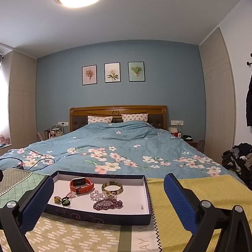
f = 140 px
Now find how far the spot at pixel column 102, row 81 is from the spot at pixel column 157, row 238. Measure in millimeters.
Approx. 2550 mm

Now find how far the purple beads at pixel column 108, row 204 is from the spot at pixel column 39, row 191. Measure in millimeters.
Approx. 260 mm

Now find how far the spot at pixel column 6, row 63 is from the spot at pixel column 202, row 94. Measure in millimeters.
Approx. 3896 mm

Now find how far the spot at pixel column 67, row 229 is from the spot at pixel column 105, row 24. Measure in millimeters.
Approx. 2459 mm

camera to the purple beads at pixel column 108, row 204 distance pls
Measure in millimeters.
Approx. 287 mm

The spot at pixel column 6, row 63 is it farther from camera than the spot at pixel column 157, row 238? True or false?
True

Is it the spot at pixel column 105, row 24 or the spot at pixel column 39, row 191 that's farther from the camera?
The spot at pixel column 105, row 24

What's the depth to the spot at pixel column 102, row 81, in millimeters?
Approx. 2454 mm

